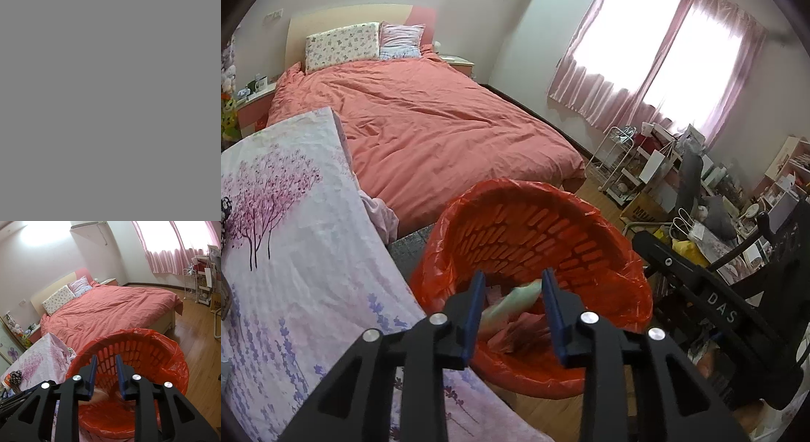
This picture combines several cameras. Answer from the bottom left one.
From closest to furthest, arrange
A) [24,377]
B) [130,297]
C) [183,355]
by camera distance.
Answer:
1. [183,355]
2. [24,377]
3. [130,297]

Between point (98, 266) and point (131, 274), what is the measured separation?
95.3cm

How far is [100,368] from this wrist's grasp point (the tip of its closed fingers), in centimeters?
22.9

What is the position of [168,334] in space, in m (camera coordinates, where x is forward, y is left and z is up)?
(1.091, -0.676, -0.036)

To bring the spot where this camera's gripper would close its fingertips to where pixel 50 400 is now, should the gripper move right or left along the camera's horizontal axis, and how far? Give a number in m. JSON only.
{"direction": "left", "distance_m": 0.038}

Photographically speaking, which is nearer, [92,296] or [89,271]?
[92,296]

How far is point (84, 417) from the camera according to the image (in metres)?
0.154

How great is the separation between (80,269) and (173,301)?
216.4 cm

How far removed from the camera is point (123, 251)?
7.349ft

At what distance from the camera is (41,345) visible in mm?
420

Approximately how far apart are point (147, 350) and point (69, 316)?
1308 mm

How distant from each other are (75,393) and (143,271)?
2833mm

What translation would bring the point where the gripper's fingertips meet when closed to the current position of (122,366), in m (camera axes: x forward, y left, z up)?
(-0.040, -0.014, 0.005)

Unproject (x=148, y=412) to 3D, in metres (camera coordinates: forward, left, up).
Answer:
(0.042, -0.022, -0.045)

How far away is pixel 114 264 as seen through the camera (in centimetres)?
249.6

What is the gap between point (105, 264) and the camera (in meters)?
2.359

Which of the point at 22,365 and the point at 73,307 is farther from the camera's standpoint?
the point at 73,307

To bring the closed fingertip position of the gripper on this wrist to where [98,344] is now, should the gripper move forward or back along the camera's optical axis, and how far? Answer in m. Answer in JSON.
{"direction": "forward", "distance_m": 0.180}

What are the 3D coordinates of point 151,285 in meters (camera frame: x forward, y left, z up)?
(2.350, -1.069, 1.169)

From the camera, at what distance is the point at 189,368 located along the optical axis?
2.291ft

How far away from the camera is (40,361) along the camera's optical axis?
1.051ft

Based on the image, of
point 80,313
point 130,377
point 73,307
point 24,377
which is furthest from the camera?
point 73,307

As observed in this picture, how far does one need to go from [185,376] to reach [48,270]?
2.583 m

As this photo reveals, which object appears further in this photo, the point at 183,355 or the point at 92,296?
the point at 92,296

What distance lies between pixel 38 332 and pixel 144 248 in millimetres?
2846

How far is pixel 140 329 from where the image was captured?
270 millimetres

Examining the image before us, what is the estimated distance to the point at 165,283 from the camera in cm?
200.1
